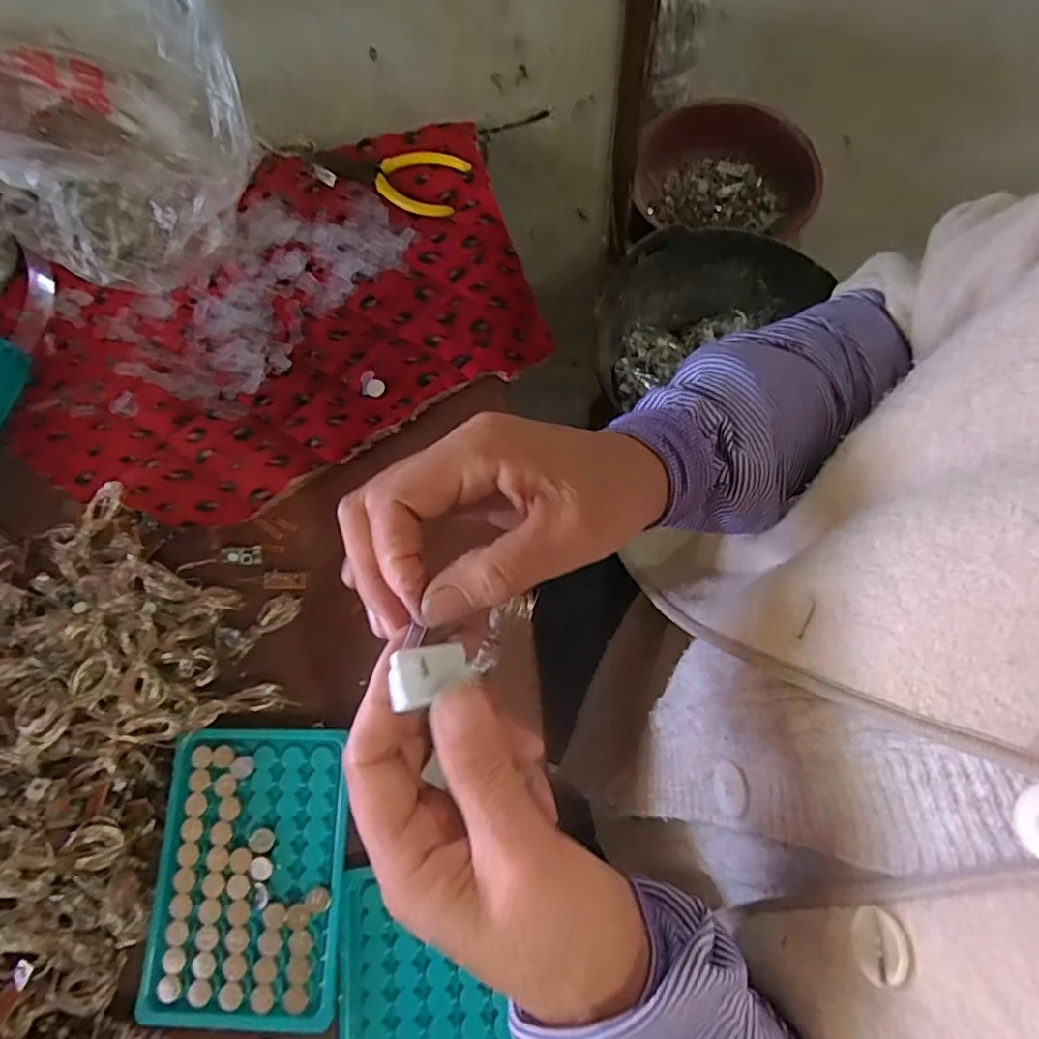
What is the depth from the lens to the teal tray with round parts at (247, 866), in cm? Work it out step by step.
Opposite edges: (254, 728), (233, 1030)
Actual size across the view ≈ 15.3 cm
Size in the image = √((254 - 233)² + (1030 - 728)²) = 303 px
Focal length ≈ 610 px
Distance from the camera = focal length · actual size / size in the image = 610 · 15.3 / 303 = 30.8 cm
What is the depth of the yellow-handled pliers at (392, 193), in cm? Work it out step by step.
Opposite edges: (314, 164), (472, 164)
Actual size across the view ≈ 11.3 cm
Size in the image = 472 - 314 = 158 px
Distance from the camera = focal length · actual size / size in the image = 610 · 11.3 / 158 = 43.6 cm
